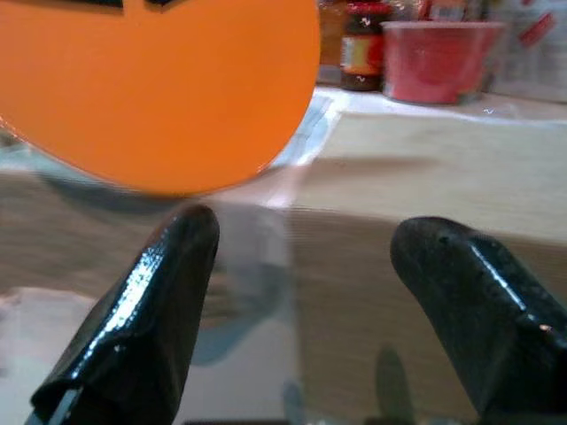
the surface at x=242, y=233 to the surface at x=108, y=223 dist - 0.072 meters
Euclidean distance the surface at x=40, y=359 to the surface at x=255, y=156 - 0.200 meters
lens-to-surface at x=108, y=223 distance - 0.184 meters
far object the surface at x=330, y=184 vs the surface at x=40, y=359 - the surface at x=40, y=359
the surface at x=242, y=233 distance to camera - 0.172 meters
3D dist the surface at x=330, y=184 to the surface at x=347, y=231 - 0.040 meters
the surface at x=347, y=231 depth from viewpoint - 0.159 meters
